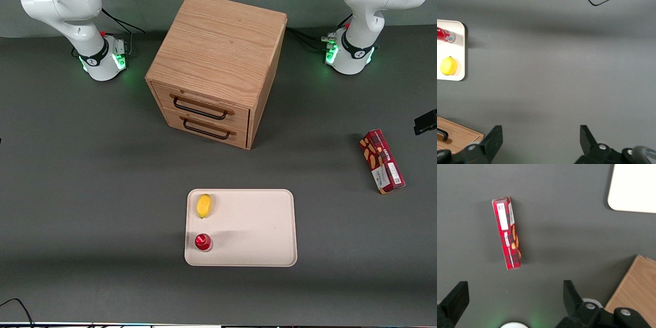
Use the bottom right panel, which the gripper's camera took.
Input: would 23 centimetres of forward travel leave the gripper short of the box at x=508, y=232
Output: Yes.
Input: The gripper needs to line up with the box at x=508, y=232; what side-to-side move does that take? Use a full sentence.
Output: To be in line with the box at x=508, y=232, the fingertips should slide 4.0 centimetres left.
